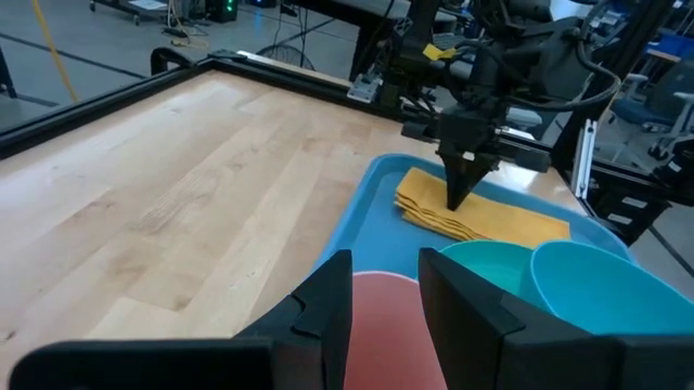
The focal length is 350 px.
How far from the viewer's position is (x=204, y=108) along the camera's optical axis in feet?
1.832

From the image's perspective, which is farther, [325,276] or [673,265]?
[673,265]

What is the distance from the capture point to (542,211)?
513 millimetres

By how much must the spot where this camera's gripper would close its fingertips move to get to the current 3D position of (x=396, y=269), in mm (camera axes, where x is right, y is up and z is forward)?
(37, -53, 249)

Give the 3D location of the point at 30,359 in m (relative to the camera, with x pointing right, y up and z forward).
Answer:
(-0.033, -0.017, 0.036)

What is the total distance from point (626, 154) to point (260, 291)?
151.88 inches

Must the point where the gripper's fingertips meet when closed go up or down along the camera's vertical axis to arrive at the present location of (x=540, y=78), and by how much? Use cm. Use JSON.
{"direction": "up", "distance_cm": 14.4}

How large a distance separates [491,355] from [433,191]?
424 millimetres

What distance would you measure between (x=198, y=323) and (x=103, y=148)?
27.9 cm

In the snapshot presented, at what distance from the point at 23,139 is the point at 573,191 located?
81.4 centimetres

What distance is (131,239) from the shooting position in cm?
31.2

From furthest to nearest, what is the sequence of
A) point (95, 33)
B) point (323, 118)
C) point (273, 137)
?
1. point (95, 33)
2. point (323, 118)
3. point (273, 137)

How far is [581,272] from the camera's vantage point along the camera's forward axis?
314 millimetres

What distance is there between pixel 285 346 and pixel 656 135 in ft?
13.397

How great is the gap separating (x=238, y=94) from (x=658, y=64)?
3889 millimetres

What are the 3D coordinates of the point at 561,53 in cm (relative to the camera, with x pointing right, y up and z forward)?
(22.0, 15.2, 36.2)

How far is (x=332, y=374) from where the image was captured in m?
0.070

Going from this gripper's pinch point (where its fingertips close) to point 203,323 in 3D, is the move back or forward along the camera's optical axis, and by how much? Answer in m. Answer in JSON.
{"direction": "forward", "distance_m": 0.153}

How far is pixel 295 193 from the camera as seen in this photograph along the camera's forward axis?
42.9cm

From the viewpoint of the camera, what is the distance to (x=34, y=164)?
0.363 metres

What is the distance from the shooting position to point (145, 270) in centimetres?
28.8

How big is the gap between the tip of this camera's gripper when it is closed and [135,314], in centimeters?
23.2

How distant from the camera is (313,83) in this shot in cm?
74.7

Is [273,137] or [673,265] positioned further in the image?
[673,265]

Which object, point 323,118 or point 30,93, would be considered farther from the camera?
point 30,93

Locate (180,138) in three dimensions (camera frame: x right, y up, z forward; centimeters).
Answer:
(-22.8, 8.2, 47.2)

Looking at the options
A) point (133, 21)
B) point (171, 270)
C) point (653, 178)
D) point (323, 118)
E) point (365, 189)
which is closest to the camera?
point (171, 270)
